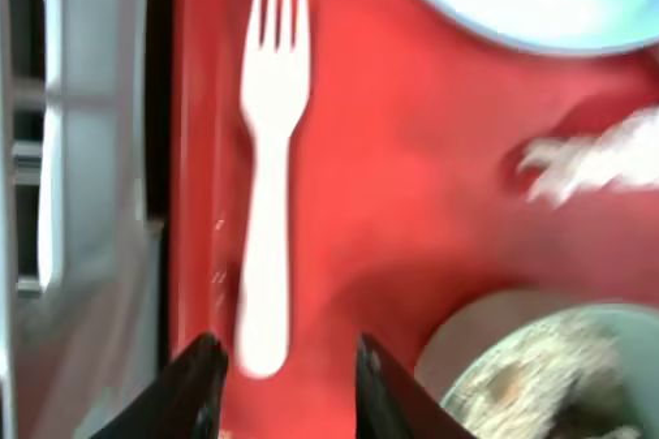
can u tell if the light blue bowl at (573, 13) is left or right of gripper
right
Report the horizontal and vertical correction that brings the gripper in line with the white fork.
0.5 cm left and 5.0 cm up
How far should the hand move laterally to line up with the red tray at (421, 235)?
5.7 cm right
By how much should the gripper move forward to bring its tips level with the white fork?
around 10.3 cm
